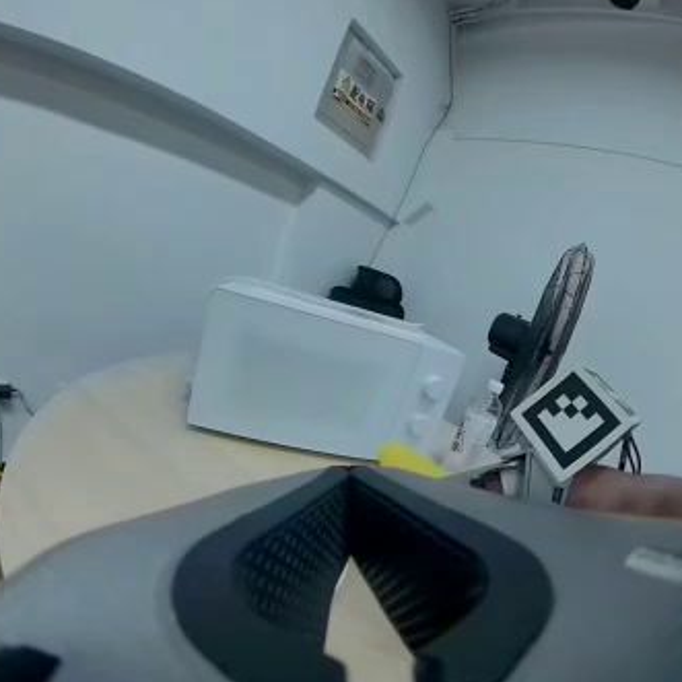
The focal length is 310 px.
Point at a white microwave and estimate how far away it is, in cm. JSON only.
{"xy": [295, 369], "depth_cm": 50.9}
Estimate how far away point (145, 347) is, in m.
1.13
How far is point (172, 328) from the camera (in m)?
1.20
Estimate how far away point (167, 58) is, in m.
0.72
